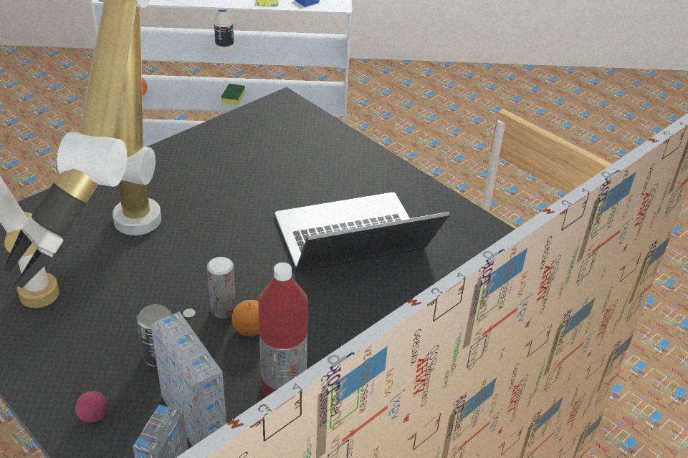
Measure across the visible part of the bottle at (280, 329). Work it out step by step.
True size ≈ 8.4 cm
Edges: (259, 329), (307, 329)
Size in the image = 307 - 259 = 48 px
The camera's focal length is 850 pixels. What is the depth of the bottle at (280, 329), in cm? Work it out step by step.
Distance from the camera = focal length · true size / size in the image = 850 · 8.4 / 48 = 148.8 cm
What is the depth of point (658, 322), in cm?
311.6
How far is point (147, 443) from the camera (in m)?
1.320
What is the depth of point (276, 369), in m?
1.559
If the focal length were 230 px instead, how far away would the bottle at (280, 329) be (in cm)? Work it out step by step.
Distance from the camera = focal length · true size / size in the image = 230 · 8.4 / 48 = 40.2 cm
